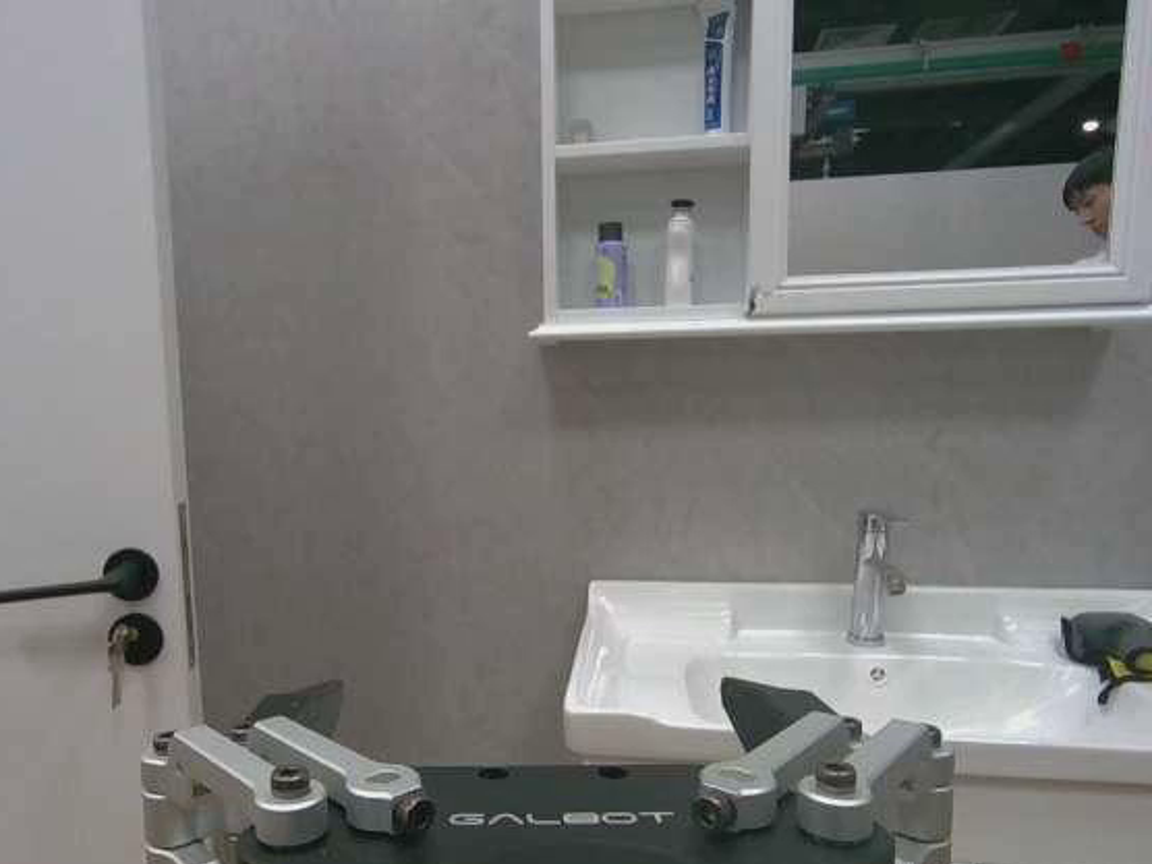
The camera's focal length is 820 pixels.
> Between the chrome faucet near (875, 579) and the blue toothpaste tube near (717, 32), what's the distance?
744 mm.
